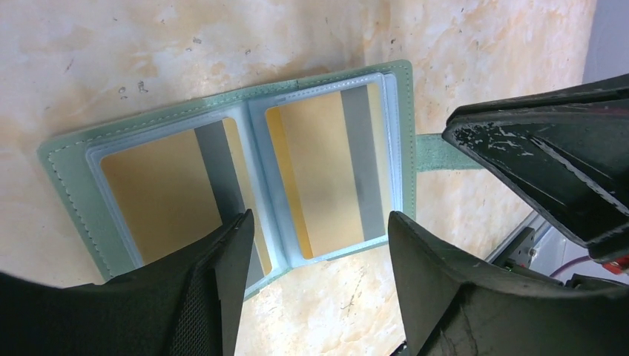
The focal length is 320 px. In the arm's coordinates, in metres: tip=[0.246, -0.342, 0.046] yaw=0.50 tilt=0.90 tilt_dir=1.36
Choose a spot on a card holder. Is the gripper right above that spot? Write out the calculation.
Card holder: at (291, 150)
Where the gripper would land: (306, 213)
Gap right in the picture ≈ -0.008 m
Gap up in the picture ≈ 0.032 m
Picture right, in the arm's axes = (cos(yaw), sin(yaw)) = (cos(0.50), sin(0.50)) = (0.878, 0.479)
Picture up, in the arm's axes = (-sin(yaw), cos(yaw)) = (-0.479, 0.878)
Move = gap right * picture right + gap up * picture up = -0.008 * (0.878, 0.479) + 0.032 * (-0.479, 0.878) = (-0.022, 0.024) m
Target = tip + move = (0.246, -0.342) + (-0.022, 0.024) = (0.224, -0.318) m
Length of the move = sqrt((-0.022)^2 + 0.024^2) = 0.033 m
Lined up (within 0.02 m)? 0.033 >= 0.02, so no
